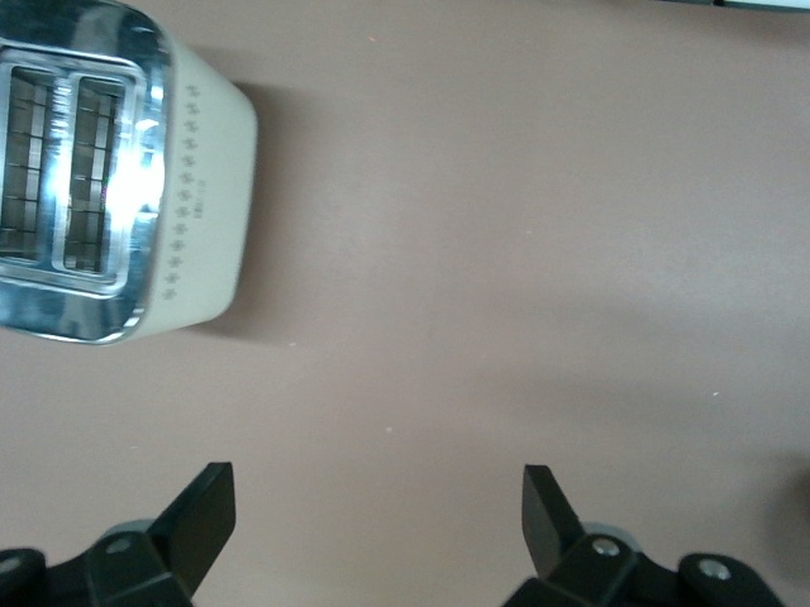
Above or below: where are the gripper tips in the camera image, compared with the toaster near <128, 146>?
The gripper tips appear below the toaster near <128, 146> in the camera image.

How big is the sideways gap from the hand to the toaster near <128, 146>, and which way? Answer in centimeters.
19.0 cm left or so.

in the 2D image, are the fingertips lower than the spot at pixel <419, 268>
Yes.

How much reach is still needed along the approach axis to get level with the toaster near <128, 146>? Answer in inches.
Close to 7.8 in.

